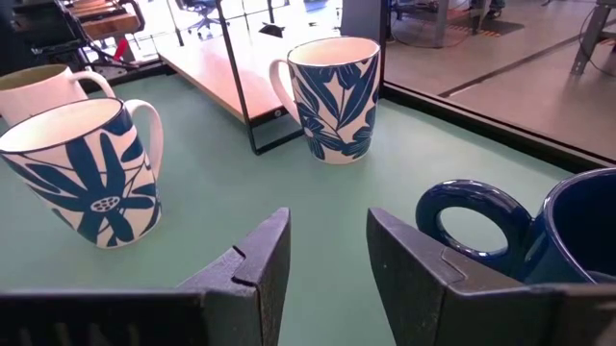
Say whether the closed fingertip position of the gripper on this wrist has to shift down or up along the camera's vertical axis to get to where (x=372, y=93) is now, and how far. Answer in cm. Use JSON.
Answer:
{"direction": "up", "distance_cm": 9.3}

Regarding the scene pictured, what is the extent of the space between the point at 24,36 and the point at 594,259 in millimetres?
743

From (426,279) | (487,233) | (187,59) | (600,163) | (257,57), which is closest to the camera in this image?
(426,279)

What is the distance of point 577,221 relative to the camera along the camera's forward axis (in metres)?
0.159

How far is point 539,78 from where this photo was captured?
8.078 feet

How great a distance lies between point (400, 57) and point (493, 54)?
32.41 inches

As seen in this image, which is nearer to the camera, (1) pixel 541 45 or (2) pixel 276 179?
(2) pixel 276 179

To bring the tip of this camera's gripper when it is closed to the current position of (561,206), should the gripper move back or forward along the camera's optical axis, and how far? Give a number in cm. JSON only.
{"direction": "forward", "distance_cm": 4.0}

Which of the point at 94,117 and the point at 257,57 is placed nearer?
the point at 94,117

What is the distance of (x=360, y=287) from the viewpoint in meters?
0.214

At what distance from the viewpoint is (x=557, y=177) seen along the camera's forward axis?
280 mm

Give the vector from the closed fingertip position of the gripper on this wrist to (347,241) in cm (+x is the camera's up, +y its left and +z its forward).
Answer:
(-3.5, -2.2, 13.8)

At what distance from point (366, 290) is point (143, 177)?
195 mm

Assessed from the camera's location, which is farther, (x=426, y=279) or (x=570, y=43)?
(x=570, y=43)

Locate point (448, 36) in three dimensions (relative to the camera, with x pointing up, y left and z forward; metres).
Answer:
(1.546, -1.574, 3.468)

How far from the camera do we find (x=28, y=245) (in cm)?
28.4

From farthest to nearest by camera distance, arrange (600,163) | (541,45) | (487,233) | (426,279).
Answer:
(541,45) > (600,163) > (487,233) > (426,279)

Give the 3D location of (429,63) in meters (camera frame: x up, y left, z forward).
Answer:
(1.009, -1.120, 2.843)

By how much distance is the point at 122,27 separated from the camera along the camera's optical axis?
4.301ft

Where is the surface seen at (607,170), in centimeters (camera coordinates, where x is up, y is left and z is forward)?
(0.2, -14.4, 14.8)

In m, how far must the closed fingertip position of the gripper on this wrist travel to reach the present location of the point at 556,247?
0.083

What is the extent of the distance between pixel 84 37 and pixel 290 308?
2.020 ft

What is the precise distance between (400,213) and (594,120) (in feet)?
7.794

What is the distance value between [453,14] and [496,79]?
4.235 ft

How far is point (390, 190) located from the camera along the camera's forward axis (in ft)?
0.955

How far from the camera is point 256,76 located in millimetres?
436

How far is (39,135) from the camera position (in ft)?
0.771
